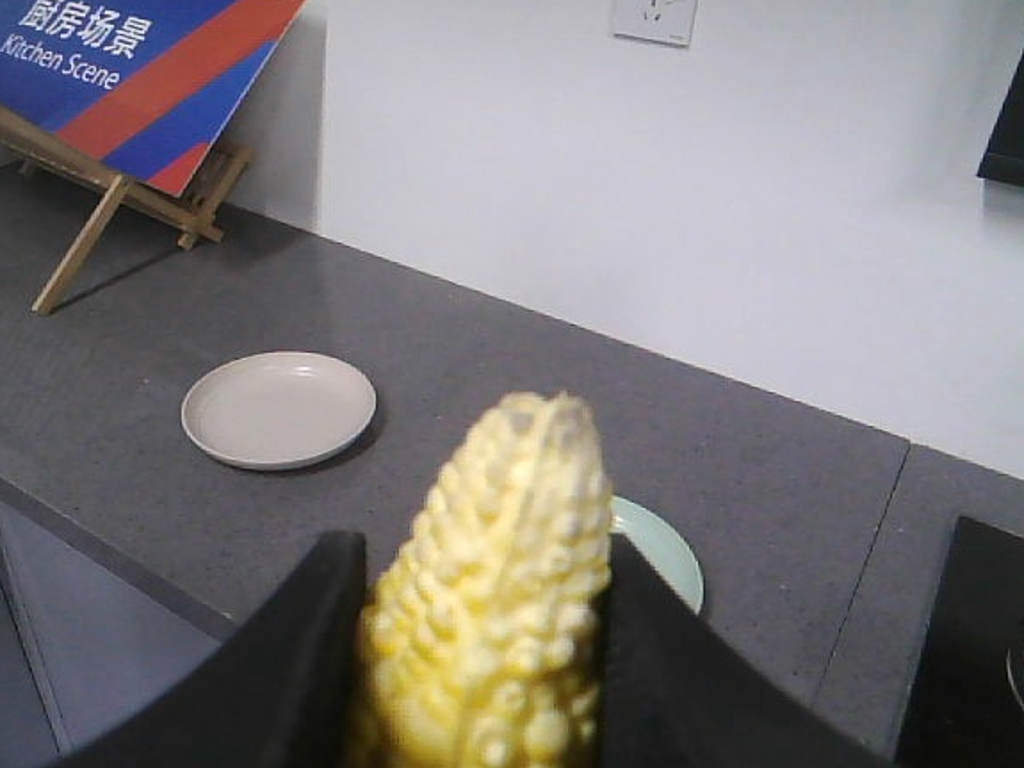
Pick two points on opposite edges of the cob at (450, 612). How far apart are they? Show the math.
Physical span ≈ 2.5 cm
Edge pixels: (366, 609), (595, 619)
Apparent span = √((595 − 366)² + (619 − 609)²) = 229 px
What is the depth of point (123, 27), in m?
1.191
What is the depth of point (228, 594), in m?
0.747
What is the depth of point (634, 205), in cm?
102.8
